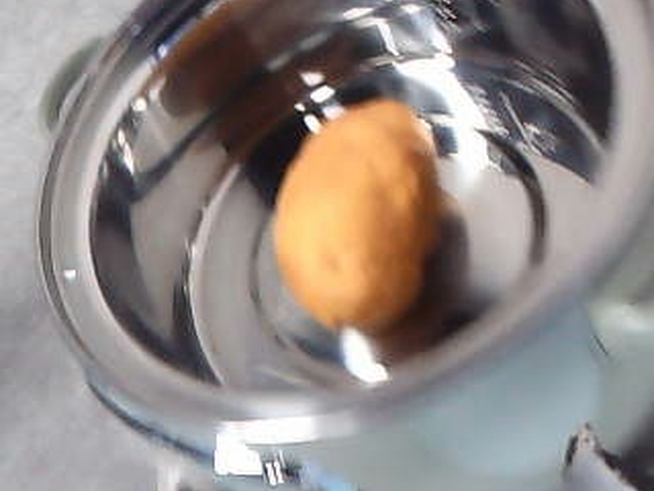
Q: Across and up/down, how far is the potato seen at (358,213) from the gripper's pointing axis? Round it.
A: Shift 4 cm to the right and 3 cm down.
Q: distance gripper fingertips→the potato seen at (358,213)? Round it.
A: 22 cm in a straight line.
